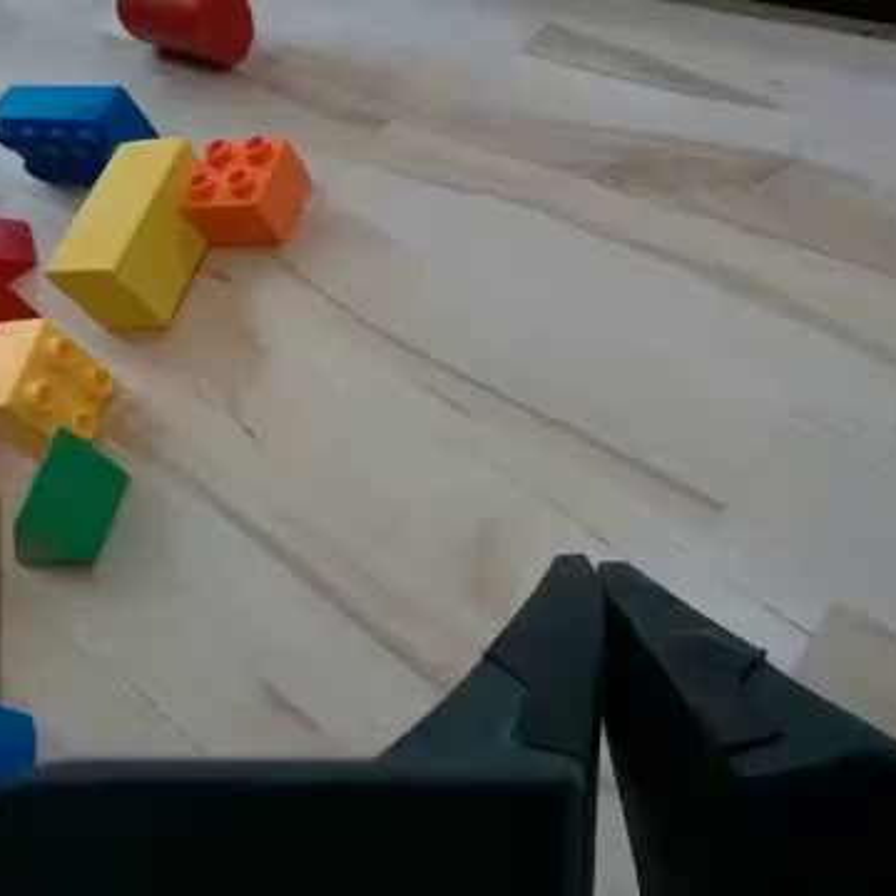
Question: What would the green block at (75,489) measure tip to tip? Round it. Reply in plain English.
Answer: It's about 3 cm long.

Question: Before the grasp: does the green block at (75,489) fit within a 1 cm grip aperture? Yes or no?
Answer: no

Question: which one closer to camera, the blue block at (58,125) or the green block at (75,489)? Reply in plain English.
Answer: The green block is the nearer one.

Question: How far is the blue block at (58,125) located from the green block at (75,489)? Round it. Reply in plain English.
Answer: Around 16 cm, point to point.

